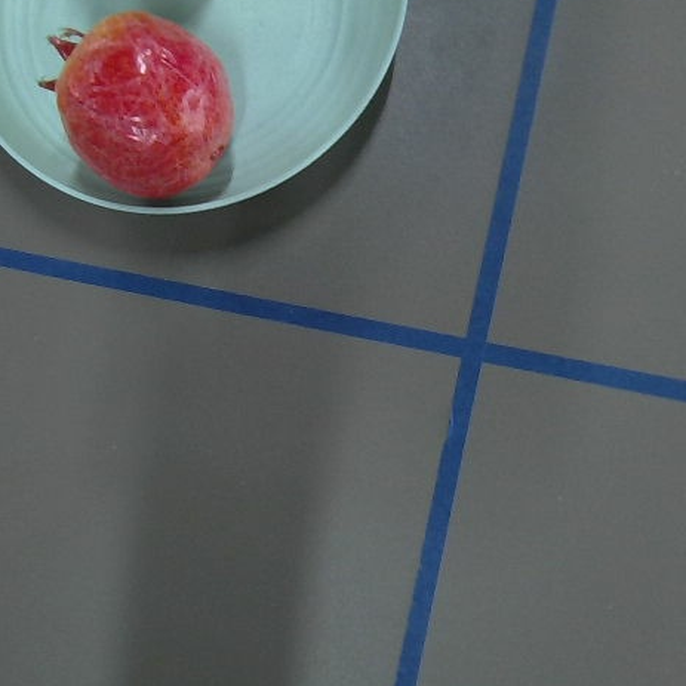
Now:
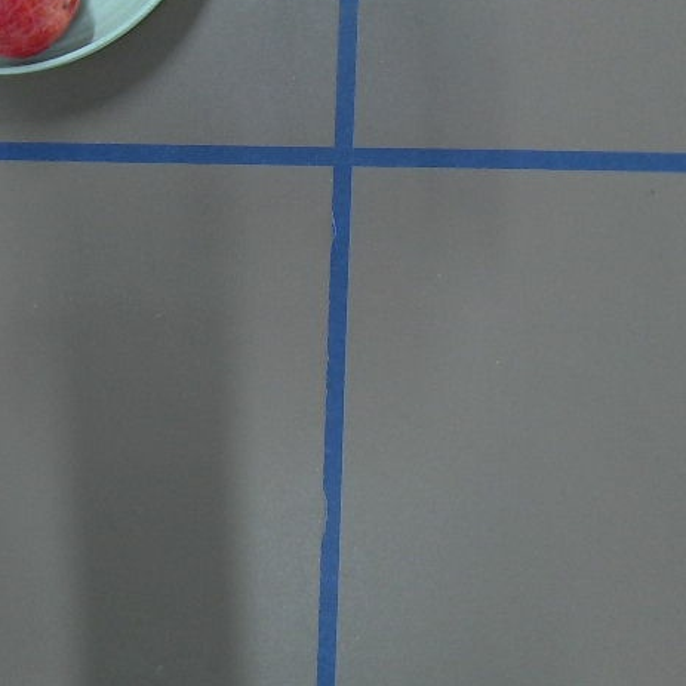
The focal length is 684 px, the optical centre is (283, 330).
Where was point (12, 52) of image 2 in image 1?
[147, 195]
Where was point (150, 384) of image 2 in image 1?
[222, 556]
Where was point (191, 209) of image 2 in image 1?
[300, 377]
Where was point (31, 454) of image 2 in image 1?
[81, 607]
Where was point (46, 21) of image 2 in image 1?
[190, 172]
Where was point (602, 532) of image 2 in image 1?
out of view
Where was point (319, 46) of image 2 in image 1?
[466, 229]
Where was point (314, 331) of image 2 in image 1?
[411, 533]
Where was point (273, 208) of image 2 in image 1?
[388, 391]
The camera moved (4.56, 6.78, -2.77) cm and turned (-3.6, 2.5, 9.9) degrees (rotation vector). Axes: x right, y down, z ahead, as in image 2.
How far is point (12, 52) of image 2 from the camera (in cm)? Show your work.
In image 1: (147, 195)
Lens distortion: small
With the camera's turn undone = (147, 195) rotated by (3.6, -2.5, -9.9) degrees = (88, 177)
Shift in y = 177 - 52 = 125 px
Pixels from centre = 177 - 330 = -153 px
Depth = (focal length * move down - pixels from centre * move ahead) / shift = (684 * 6.78 - (-153) * (-2.77)) / 125 = (4637.52 - 423.81) / 125 = 4213.71 / 125 = 33.7 cm
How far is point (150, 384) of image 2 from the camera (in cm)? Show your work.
In image 1: (222, 556)
Lens distortion: small
With the camera's turn undone = (222, 556) rotated by (3.6, -2.5, -9.9) degrees = (229, 520)
Shift in y = 520 - 384 = 136 px
Pixels from centre = 520 - 330 = 190 px
Depth = (focal length * move down - pixels from centre * move ahead) / shift = (684 * 6.78 - 190 * (-2.77)) / 136 = (4637.52 - (-526.3)) / 136 = 5163.82 / 136 = 38.0 cm
